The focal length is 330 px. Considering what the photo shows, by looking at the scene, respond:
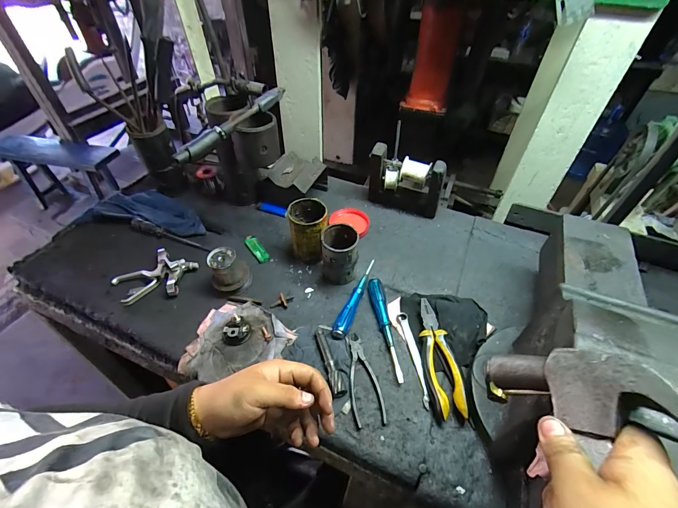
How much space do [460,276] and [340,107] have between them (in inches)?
32.72

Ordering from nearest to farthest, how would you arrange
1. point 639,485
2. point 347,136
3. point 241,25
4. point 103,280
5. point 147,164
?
point 639,485, point 103,280, point 147,164, point 347,136, point 241,25

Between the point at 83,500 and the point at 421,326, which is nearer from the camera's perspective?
the point at 83,500

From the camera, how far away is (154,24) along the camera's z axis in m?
0.688

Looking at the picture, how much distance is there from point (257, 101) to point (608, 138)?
8.032 feet

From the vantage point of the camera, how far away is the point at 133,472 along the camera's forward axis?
191 mm

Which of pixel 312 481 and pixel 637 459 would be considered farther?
pixel 312 481

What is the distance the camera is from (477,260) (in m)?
0.695

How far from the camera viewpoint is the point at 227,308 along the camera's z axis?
62.0 centimetres

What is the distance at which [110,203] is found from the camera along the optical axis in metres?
0.797

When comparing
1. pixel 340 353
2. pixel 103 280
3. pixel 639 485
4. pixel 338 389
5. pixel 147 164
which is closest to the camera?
pixel 639 485

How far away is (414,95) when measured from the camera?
2.932 ft

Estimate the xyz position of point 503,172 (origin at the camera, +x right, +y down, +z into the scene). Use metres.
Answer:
(0.549, -0.272, 1.099)

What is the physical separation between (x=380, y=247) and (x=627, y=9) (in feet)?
1.906

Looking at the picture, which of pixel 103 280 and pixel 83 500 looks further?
pixel 103 280

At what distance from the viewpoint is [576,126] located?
697 mm

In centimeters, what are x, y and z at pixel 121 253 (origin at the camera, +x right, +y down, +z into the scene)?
(-46.9, -0.1, 70.9)

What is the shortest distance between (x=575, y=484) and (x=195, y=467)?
0.222 metres

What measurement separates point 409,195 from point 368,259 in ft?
0.640

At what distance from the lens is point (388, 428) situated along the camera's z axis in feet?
1.545

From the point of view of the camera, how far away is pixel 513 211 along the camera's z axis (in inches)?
29.63

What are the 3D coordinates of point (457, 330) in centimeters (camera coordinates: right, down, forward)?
(20.1, 12.9, 55.8)

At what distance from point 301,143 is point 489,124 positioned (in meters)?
1.995
